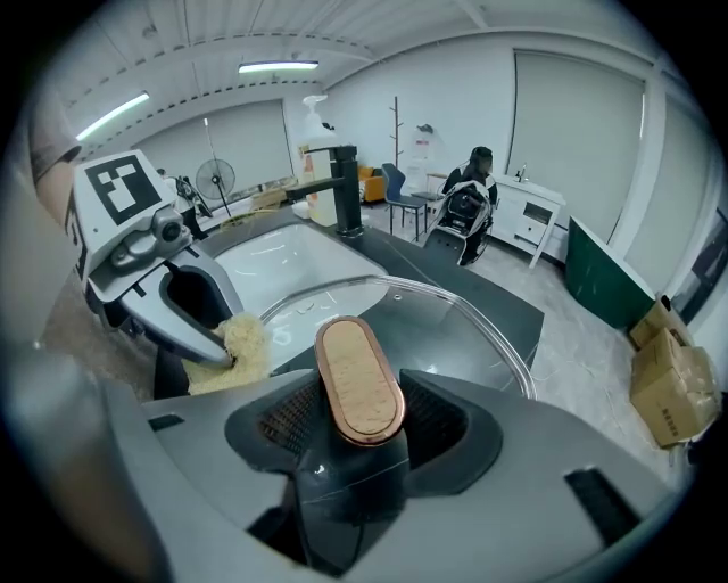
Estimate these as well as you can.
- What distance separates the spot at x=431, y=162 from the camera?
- 2.14 m
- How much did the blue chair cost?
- The photo can't show what the chair cost.
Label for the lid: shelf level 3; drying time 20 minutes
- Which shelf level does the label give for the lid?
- The label gives shelf level 3 for the lid.
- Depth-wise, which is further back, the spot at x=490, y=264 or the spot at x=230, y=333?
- The spot at x=490, y=264
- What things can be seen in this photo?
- A sink, faucet, pump bottle, glass lid, sponge, grippers, fan, chairs, coat rack, seated person, white desk, boxes
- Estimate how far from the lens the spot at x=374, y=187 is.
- 2.85 m
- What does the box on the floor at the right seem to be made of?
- Cardboard
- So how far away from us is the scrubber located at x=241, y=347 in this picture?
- 0.11 m
